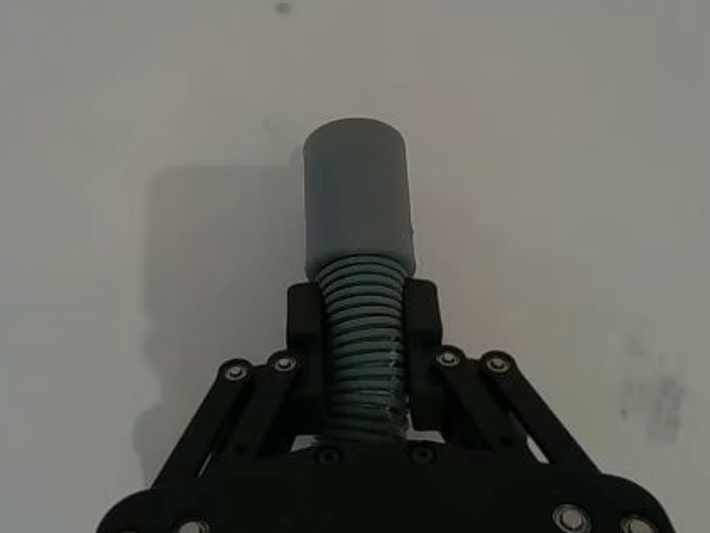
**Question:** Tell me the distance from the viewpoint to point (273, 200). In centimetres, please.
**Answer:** ~17.9 cm

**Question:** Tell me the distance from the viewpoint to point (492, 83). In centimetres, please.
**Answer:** ~19.6 cm

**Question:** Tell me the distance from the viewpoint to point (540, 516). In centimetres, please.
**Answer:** ~11.2 cm

